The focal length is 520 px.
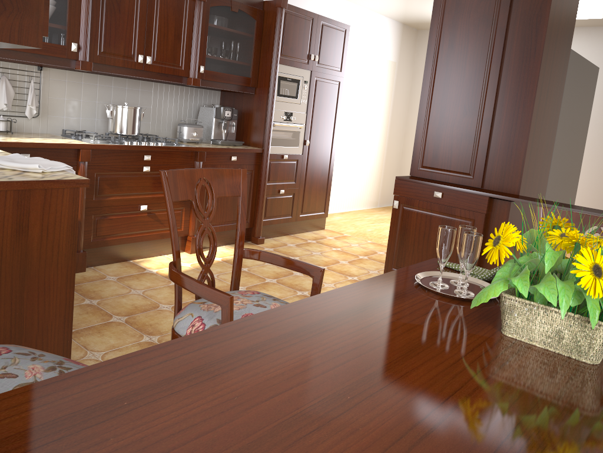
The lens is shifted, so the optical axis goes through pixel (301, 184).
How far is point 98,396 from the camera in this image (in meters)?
0.66

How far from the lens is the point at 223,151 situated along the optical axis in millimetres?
4013

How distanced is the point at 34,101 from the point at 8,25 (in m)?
1.93

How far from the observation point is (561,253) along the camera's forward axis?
3.06 ft

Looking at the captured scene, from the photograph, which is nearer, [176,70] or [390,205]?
[176,70]

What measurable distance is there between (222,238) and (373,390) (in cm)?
358

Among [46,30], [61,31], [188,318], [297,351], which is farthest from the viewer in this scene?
[61,31]

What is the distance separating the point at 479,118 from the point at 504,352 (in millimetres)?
2530

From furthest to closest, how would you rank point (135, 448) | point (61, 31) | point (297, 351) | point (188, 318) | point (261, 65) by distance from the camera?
point (261, 65) > point (61, 31) > point (188, 318) > point (297, 351) > point (135, 448)

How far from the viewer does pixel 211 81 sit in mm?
4035

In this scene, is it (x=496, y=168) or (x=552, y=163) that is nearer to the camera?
(x=496, y=168)

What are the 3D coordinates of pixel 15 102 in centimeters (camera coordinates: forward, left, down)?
(340, 187, -54)

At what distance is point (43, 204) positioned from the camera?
1818 millimetres

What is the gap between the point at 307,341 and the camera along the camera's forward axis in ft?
2.90

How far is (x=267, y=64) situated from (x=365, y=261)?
1814 millimetres

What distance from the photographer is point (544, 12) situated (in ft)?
9.82

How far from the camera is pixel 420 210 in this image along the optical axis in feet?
10.9

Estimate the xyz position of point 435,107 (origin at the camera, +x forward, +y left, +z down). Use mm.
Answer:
(3419, -880, -506)

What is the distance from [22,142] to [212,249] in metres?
1.86

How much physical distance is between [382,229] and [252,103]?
2.14m

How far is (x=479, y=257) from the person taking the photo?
316cm

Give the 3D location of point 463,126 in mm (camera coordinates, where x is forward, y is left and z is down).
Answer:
(3301, -1029, -369)
